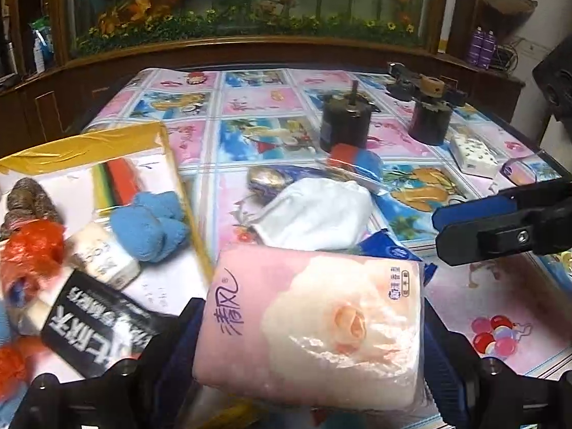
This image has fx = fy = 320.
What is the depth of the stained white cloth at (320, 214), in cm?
26.3
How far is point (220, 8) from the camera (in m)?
1.152
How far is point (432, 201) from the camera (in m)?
0.322
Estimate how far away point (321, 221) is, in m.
0.238
